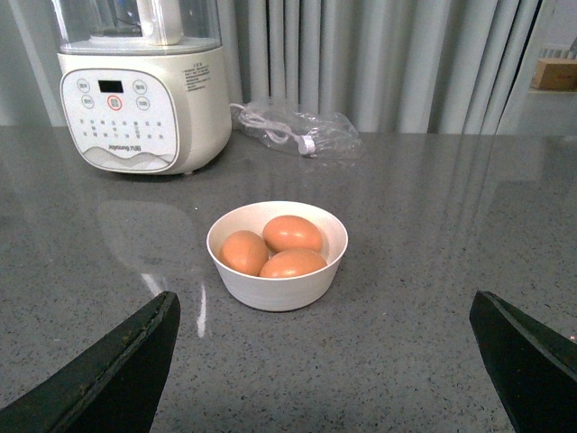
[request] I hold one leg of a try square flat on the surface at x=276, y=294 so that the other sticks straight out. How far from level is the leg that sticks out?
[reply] around 14°
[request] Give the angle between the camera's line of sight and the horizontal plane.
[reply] around 31°
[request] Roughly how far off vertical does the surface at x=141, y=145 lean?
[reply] around 2°
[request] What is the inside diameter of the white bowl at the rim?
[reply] around 0.106 metres
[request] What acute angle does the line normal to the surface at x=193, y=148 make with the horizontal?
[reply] around 7°
